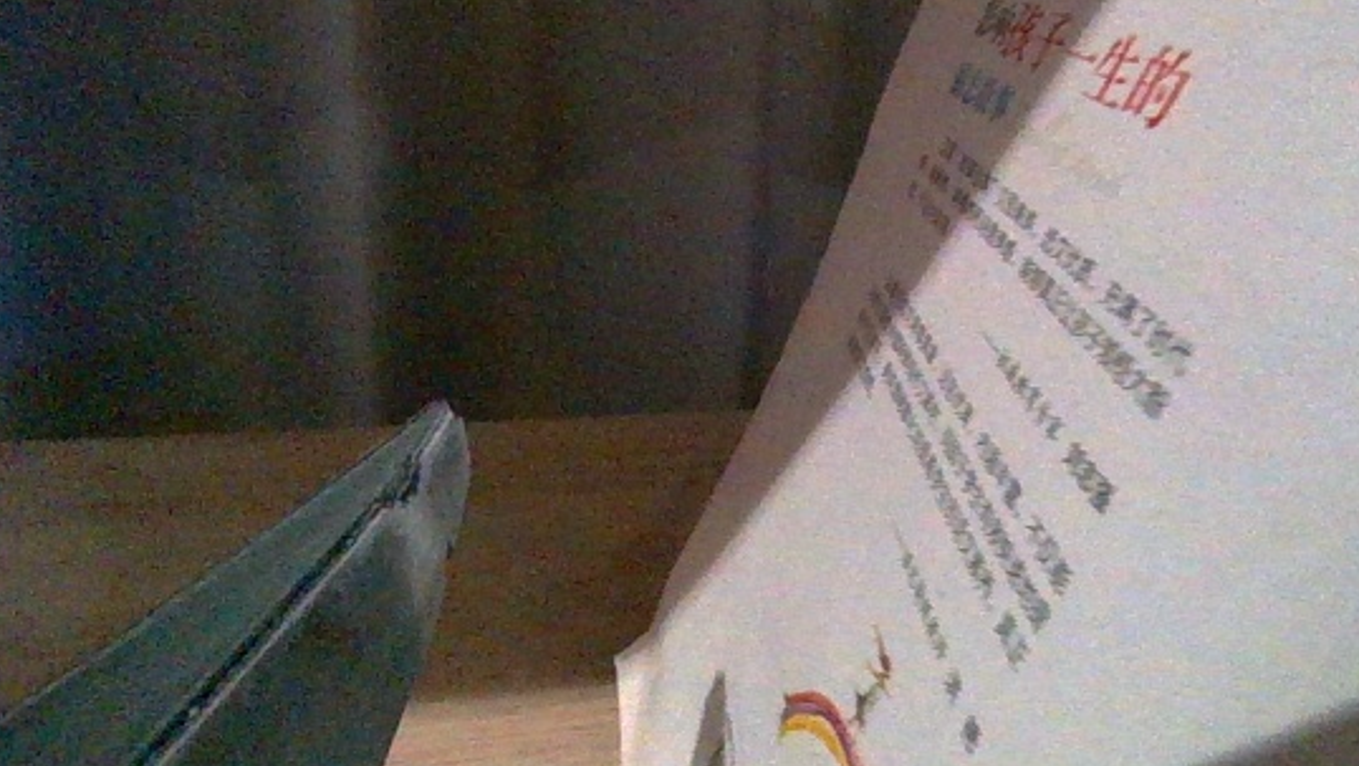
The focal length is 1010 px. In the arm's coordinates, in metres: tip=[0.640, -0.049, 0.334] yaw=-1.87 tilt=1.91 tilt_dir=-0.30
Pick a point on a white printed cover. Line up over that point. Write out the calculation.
White printed cover: at (1180, 251)
Where the gripper would land: (849, 714)
Gap right in the picture ~ 0.024 m
Gap up in the picture ~ -0.014 m (measured in the arm's xy plane; from this camera angle, the point appears above the landing spot)
Picture right, in the arm's axes = (cos(yaw), sin(yaw)) = (cos(-1.87), sin(-1.87)) = (-0.295, -0.956)
Picture up, in the arm's axes = (-sin(yaw), cos(yaw)) = (0.956, -0.295)
Move = gap right * picture right + gap up * picture up = 0.024 * (-0.295, -0.956) + (-0.014) * (0.956, -0.295) = (-0.020, -0.019) m
New position = tip + move = (0.640, -0.049) + (-0.020, -0.019) = (0.620, -0.068) m
Distance to move = sqrt((-0.020)**2 + (-0.019)**2) = 0.028 m
Lined up already (within 0.02 m)? 0.028 >= 0.02, so no
